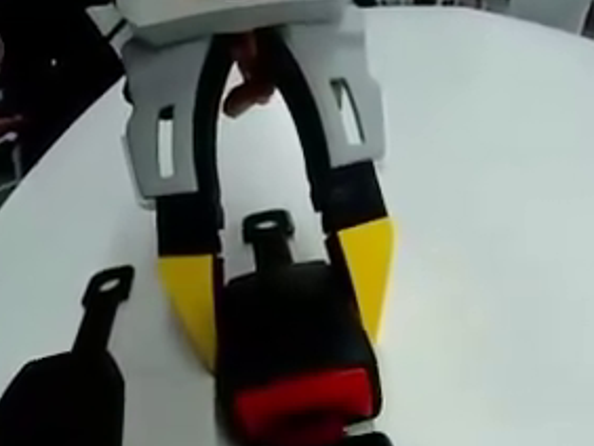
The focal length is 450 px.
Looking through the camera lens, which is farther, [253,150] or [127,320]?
[253,150]

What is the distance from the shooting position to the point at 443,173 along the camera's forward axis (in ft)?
1.03

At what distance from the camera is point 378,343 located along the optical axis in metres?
0.18

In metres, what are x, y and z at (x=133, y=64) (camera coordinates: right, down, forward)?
(-0.059, -0.062, 0.151)

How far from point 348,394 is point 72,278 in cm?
20.3

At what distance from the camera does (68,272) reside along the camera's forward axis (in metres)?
0.26

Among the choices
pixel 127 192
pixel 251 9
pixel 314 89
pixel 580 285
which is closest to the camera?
pixel 251 9

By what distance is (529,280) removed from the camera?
20.8 centimetres

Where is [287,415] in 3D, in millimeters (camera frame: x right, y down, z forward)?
(-3, 59, 128)

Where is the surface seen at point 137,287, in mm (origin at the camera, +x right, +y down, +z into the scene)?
(-89, 33, 236)

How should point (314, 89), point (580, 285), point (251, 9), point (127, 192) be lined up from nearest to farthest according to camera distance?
point (251, 9), point (314, 89), point (580, 285), point (127, 192)

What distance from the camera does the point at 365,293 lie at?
16.7 cm

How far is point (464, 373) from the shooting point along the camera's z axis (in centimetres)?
16.2

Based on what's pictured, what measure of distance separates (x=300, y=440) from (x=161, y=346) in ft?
0.31

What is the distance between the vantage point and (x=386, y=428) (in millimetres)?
144

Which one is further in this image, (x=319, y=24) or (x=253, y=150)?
(x=253, y=150)

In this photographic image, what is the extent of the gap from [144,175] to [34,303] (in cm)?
14.6

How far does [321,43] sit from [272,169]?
7.53 inches

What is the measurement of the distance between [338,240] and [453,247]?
0.336 feet

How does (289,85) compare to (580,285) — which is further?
(580,285)

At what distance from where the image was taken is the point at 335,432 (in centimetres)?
12.6

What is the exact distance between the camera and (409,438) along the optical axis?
0.14 meters

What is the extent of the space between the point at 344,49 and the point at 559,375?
0.15m
